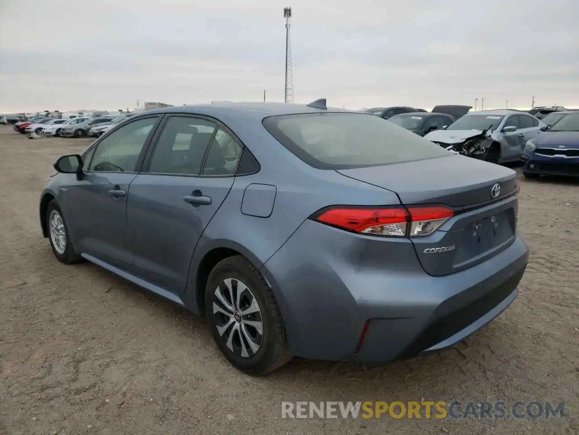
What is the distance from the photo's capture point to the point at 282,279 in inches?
94.7

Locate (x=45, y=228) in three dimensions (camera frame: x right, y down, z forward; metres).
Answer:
(-2.71, 0.12, 5.05)

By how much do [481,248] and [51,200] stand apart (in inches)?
169

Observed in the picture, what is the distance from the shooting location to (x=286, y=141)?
2.71 m

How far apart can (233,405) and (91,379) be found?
36.3 inches

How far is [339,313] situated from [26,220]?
630 centimetres

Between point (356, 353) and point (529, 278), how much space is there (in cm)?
272

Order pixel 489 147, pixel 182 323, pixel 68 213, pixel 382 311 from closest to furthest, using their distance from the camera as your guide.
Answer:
pixel 382 311 → pixel 182 323 → pixel 68 213 → pixel 489 147

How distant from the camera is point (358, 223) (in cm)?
220

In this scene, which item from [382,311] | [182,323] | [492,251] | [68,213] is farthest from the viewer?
[68,213]

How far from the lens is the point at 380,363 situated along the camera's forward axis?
7.67 ft

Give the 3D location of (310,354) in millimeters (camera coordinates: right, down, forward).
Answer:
(114, 741, 2467)

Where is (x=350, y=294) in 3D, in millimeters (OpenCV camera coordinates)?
(296, 376, 2211)

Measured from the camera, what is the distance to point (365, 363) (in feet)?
7.73

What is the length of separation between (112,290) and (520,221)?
17.6 ft

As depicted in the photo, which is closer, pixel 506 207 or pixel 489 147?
pixel 506 207

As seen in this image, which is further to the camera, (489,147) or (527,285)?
(489,147)

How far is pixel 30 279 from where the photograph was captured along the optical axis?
4355 millimetres

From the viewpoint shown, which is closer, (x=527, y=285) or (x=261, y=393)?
(x=261, y=393)

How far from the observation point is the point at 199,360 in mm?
2980

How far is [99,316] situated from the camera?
11.8 ft

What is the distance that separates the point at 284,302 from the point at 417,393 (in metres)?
1.00

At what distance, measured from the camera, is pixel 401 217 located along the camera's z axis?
2178 millimetres
